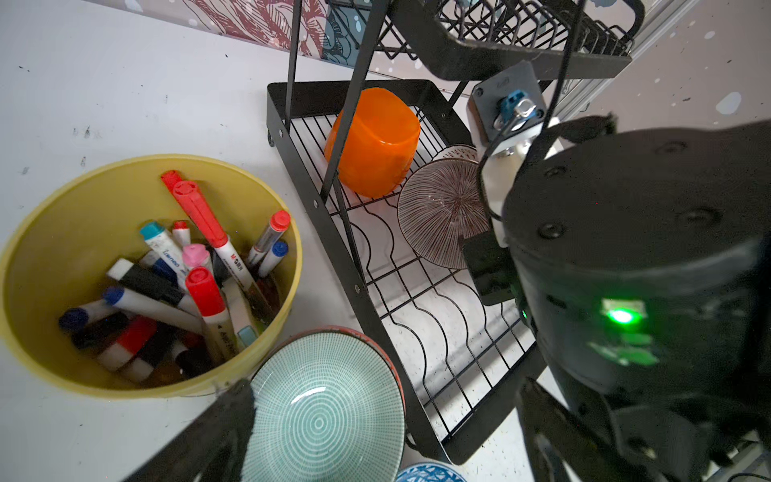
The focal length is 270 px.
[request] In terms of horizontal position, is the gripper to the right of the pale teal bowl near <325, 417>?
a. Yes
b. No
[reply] a. Yes
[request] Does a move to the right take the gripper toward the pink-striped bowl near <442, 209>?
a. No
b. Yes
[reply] b. Yes
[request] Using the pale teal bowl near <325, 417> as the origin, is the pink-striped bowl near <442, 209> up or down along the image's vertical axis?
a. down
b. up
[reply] b. up
